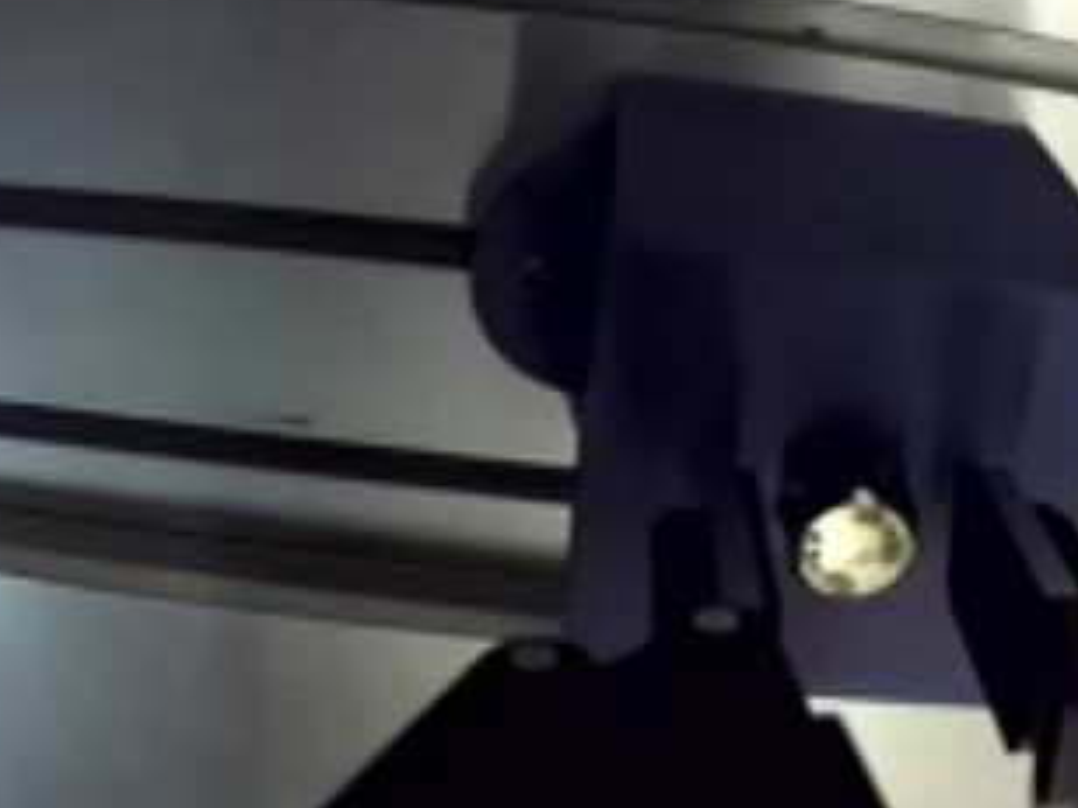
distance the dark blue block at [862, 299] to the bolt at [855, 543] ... 3.2cm
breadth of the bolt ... 1.5cm
